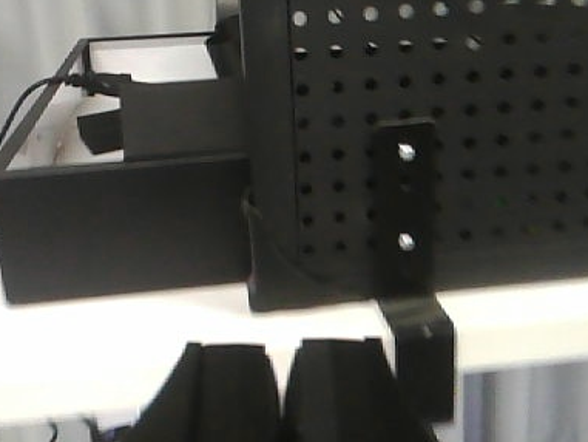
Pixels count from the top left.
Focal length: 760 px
[request] How far off is the spot at pixel (341, 110) from whoever took this picture? Reply in plain English.
[reply] Around 0.346 meters.
[request] Please report the distance between the lens and the spot at pixel (446, 163). Reply in plain English.
[reply] Depth: 0.363 meters.
[request] Distance of the spot at pixel (142, 227) from the lens? Reply in plain English.
[reply] Approximately 0.387 meters.
[request] How much distance separates the camera from the spot at pixel (60, 138)? Reply in plain English.
[reply] It's roughly 0.558 meters from the lens.
[request] How far is the spot at pixel (70, 371) to the spot at pixel (415, 169)? Reply in plain English.
[reply] 0.187 meters or so.
